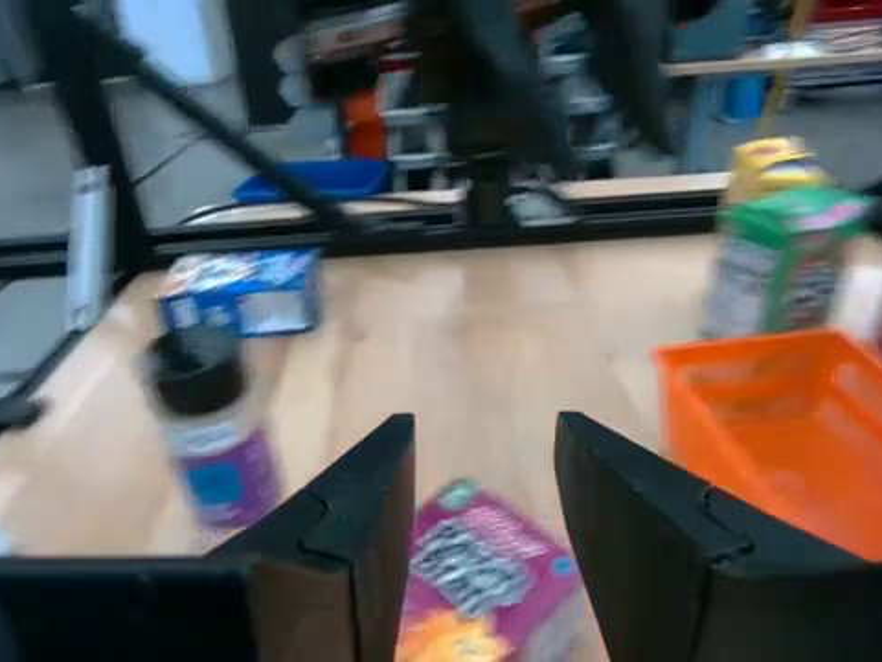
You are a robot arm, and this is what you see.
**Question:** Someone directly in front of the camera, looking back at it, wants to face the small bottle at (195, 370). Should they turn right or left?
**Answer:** Right.

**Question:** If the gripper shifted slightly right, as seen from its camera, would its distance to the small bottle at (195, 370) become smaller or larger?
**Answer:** Larger.

